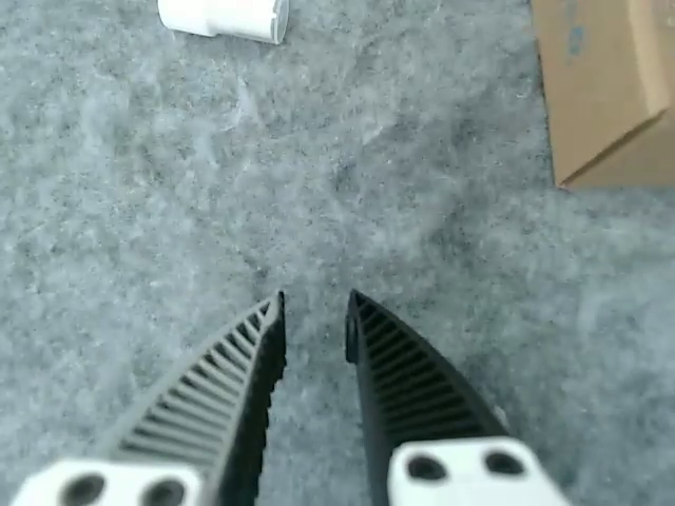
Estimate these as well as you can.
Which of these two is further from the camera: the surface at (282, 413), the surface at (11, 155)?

the surface at (11, 155)

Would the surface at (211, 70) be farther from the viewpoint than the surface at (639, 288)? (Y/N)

Y

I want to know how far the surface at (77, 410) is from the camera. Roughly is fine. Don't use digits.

fourteen centimetres

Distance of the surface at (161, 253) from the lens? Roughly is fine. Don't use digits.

fifteen centimetres

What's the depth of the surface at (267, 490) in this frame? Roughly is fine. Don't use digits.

fourteen centimetres

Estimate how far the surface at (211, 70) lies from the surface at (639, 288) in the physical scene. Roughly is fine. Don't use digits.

fifteen centimetres

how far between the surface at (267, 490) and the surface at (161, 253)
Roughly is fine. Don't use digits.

eight centimetres

